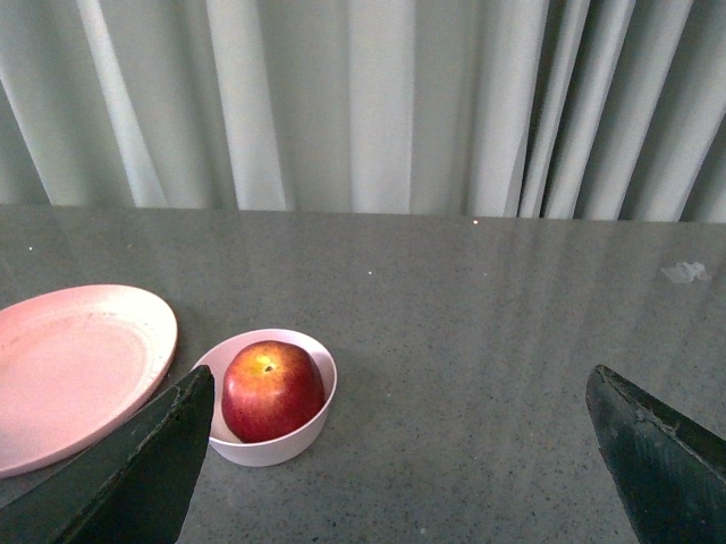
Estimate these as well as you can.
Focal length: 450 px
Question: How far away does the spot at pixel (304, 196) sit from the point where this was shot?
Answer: It's 76.7 centimeters away.

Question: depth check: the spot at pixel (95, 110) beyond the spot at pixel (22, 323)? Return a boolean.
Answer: true

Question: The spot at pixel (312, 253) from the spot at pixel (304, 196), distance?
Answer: Somewhere around 16.5 centimeters.

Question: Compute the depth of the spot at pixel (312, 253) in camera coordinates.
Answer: About 64.0 centimeters.

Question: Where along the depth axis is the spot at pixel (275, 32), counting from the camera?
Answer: Around 62.0 centimeters.

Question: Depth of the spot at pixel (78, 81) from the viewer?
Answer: That's 69.4 centimeters.

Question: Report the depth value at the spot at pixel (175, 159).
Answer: Estimated at 71.9 centimeters.

